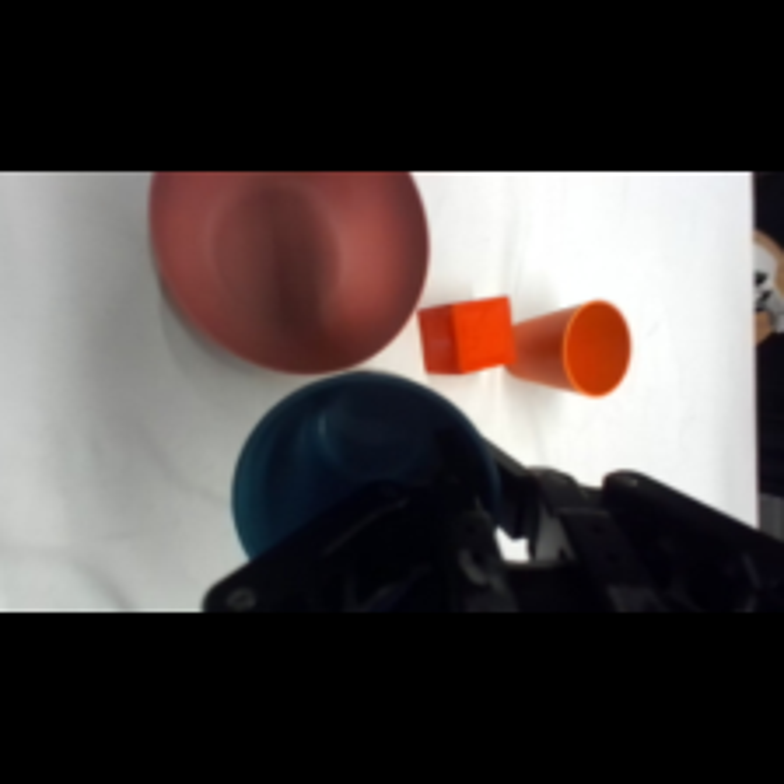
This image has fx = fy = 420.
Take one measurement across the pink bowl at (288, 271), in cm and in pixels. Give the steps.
Physical span ≈ 17.4 cm
Edge pixels: (162, 273), (425, 273)
Apparent span = 425 - 162 = 263 px
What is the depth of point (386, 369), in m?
0.363
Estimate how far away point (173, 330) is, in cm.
29.3
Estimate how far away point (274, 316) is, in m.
0.306
